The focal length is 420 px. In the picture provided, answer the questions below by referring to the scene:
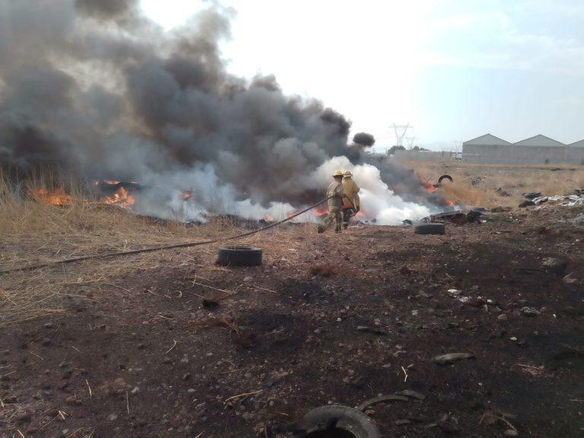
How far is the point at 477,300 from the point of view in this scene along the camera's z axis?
391cm

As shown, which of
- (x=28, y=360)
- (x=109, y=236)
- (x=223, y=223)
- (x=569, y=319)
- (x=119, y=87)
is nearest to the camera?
(x=28, y=360)

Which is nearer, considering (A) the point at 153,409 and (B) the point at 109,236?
(A) the point at 153,409

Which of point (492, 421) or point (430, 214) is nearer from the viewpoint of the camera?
point (492, 421)

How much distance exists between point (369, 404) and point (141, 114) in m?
15.4

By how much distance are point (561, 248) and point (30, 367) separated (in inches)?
256

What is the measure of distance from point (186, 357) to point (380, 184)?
12.5 metres

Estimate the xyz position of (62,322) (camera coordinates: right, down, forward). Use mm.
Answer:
(-1865, 844, 3412)

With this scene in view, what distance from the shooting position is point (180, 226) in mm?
7246

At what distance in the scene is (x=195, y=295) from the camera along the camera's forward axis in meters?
4.10

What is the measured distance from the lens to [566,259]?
5.08 meters

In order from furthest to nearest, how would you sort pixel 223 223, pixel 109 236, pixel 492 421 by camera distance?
pixel 223 223 → pixel 109 236 → pixel 492 421

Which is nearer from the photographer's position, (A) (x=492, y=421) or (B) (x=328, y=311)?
(A) (x=492, y=421)

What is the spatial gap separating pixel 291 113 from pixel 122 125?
274 inches

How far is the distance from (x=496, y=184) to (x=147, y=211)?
18.0 meters

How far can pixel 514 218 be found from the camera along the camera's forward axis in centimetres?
977

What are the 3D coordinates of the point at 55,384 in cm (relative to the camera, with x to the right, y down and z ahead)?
(-150, 105, 266)

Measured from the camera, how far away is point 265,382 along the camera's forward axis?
2.69m

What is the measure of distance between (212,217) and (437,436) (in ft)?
21.7

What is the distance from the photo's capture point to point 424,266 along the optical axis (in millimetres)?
5207

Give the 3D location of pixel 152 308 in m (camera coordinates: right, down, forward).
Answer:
(-1.26, 0.81, 3.78)

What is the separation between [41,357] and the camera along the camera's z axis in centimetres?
292

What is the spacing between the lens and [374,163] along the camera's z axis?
60.4 feet
